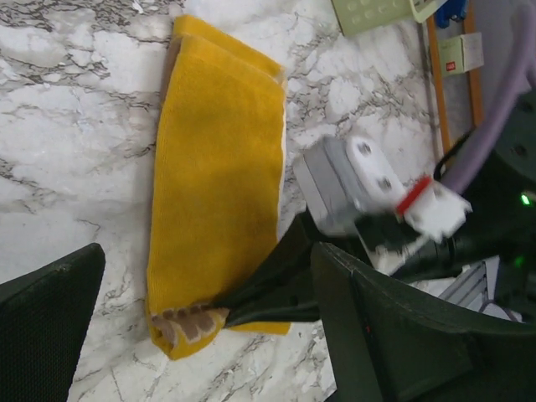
[INFO] fingers to the basket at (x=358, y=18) forward along the tool axis: 335 millimeters.
[INFO] the basket side relative to gripper (left/right): Right.
[INFO] the towel at (x=219, y=159) side-to-side offset from the jaws: 5 millimeters right.
[INFO] the towel at (x=219, y=159) ahead of fingertips along the gripper's axis: 132 millimeters.
